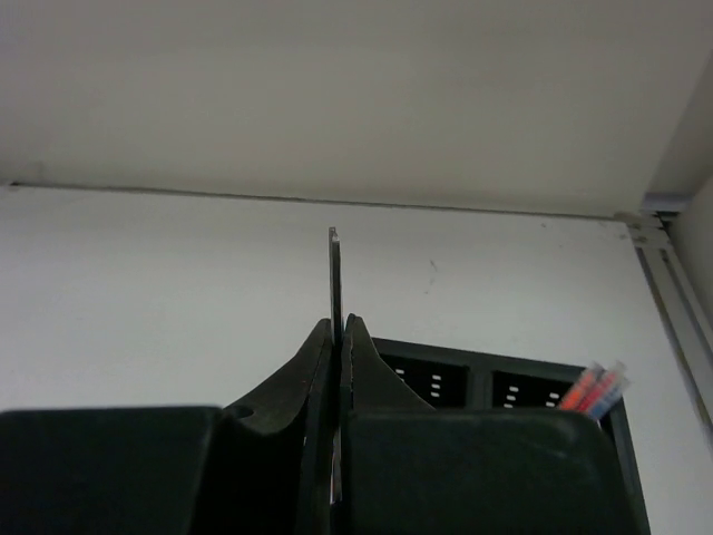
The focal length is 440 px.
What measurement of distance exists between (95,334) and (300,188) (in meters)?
0.36

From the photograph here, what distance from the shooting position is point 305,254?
2.019ft

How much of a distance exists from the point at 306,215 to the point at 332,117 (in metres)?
0.15

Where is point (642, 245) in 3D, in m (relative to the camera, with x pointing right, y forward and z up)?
(0.389, 0.597, 0.034)

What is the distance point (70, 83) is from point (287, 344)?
544 mm

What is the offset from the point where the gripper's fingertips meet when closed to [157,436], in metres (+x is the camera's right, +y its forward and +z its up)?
(-0.010, -0.115, 0.006)

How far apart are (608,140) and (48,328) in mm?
755

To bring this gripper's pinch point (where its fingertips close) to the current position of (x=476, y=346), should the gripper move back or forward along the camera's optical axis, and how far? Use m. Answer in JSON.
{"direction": "forward", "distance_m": 0.336}

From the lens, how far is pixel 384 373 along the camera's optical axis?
0.316 feet

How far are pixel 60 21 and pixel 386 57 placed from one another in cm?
45.5

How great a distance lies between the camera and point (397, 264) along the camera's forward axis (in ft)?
1.93

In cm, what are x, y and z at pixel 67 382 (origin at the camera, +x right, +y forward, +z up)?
(-32.6, 48.8, -12.5)

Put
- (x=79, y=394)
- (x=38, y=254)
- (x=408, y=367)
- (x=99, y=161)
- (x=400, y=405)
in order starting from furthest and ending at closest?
(x=99, y=161) → (x=38, y=254) → (x=79, y=394) → (x=408, y=367) → (x=400, y=405)

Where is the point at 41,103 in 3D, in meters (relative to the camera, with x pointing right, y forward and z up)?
(-0.513, 0.704, 0.271)

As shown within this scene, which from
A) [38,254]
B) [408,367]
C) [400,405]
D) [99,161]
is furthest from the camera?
[99,161]

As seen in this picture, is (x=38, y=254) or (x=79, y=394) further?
(x=38, y=254)

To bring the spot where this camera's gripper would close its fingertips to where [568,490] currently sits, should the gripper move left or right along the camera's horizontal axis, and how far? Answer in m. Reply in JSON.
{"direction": "right", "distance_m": 0.020}

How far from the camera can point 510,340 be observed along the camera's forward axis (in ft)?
1.60

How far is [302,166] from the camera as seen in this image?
0.69 meters

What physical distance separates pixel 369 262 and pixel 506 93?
0.28 metres

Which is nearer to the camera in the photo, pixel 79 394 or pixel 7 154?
pixel 79 394

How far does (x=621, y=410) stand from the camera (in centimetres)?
28.4

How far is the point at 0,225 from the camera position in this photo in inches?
28.45

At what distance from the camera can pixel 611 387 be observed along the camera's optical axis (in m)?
0.28

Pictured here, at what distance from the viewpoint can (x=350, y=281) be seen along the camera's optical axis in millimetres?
571

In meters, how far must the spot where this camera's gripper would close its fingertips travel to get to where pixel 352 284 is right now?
0.42

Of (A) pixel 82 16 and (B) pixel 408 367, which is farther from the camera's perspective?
(A) pixel 82 16
